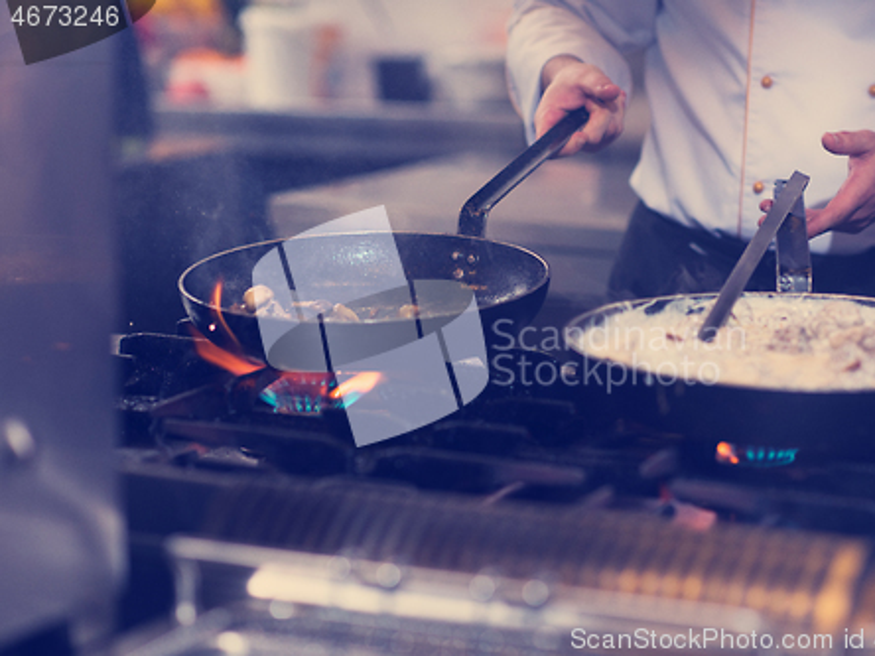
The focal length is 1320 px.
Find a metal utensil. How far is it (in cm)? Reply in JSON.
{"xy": [753, 255], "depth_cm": 95.7}
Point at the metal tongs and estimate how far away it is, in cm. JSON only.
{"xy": [757, 247], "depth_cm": 96.2}
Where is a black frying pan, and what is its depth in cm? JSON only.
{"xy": [369, 255], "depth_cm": 120.1}
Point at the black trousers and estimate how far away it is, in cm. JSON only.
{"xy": [716, 255], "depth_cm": 131.9}
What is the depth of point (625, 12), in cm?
138.0
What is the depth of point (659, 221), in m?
1.367
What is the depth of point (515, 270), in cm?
114.9
